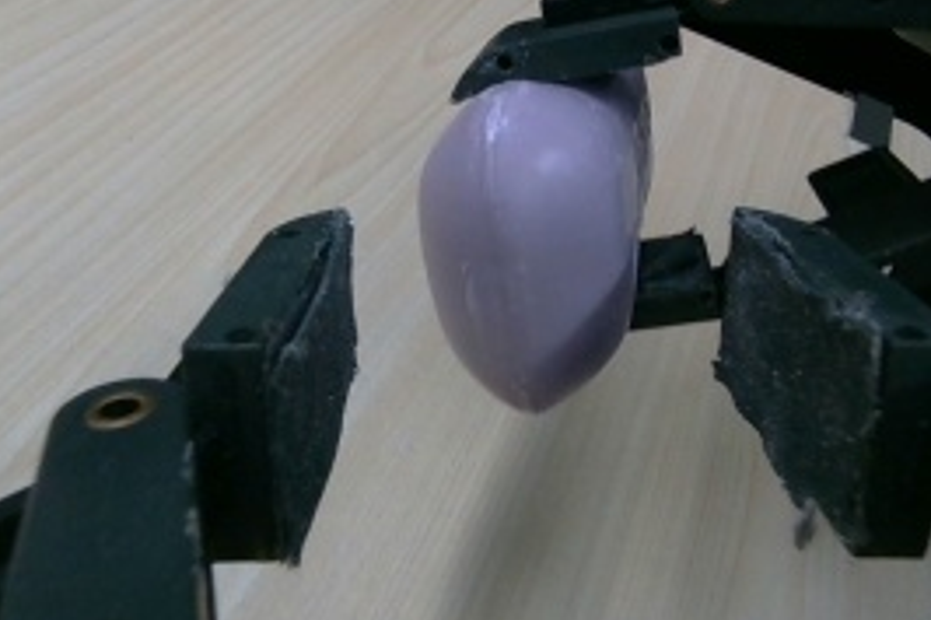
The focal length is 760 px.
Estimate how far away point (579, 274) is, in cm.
11.9
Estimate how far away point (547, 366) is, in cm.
12.0
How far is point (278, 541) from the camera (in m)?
0.073
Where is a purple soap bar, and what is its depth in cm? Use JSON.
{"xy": [537, 169], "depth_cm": 11.4}
